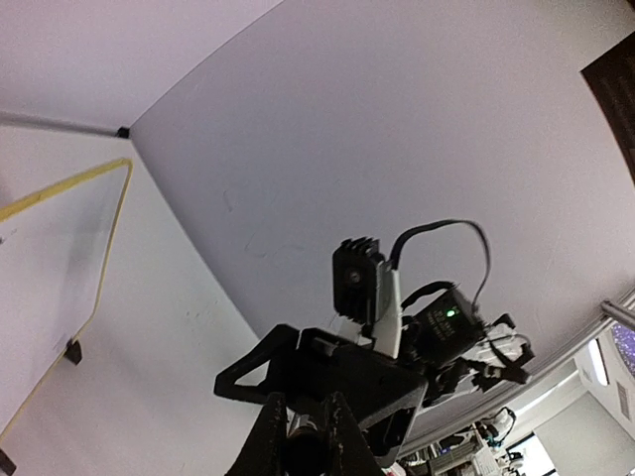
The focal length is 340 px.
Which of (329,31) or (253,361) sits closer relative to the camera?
(253,361)

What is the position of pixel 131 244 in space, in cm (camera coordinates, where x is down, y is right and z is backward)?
(2.1, -29.9, -51.6)

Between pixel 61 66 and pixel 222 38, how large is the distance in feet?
1.168

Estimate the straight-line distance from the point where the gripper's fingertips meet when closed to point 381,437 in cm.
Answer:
12.5

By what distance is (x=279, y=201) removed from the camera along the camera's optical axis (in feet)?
2.276

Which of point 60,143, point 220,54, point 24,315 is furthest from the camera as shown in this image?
point 220,54

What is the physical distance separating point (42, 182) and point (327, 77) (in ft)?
1.833

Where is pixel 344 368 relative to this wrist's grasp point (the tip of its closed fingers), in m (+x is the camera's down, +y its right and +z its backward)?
(0.043, 0.025, -0.128)

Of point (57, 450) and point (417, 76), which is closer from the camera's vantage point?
point (57, 450)

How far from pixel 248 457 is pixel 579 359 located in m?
6.104

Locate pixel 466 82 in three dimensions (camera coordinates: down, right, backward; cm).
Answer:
(-30.8, 32.6, -60.0)

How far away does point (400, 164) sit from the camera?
2.123 ft

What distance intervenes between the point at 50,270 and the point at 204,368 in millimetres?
354

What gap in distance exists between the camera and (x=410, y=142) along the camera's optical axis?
638 millimetres

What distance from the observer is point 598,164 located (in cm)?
56.8

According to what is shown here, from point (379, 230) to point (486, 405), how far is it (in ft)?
1.693

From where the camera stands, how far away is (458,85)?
60.5cm

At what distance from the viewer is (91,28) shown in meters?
0.384

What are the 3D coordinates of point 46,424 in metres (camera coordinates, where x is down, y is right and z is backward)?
(0.190, -0.259, -0.224)

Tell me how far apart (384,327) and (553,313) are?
66.8 cm

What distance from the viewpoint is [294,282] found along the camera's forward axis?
2.335 ft

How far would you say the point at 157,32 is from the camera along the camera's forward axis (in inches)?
19.55

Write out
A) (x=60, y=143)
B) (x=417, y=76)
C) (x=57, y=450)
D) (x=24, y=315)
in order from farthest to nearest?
1. (x=417, y=76)
2. (x=60, y=143)
3. (x=57, y=450)
4. (x=24, y=315)

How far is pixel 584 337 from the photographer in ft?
1.991

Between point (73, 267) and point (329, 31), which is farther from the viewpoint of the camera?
point (329, 31)

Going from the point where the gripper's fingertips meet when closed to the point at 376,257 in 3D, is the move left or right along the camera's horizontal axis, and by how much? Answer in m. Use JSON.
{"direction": "right", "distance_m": 0.042}

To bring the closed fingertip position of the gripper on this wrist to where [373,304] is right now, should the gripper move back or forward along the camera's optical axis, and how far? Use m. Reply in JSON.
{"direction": "forward", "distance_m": 0.121}
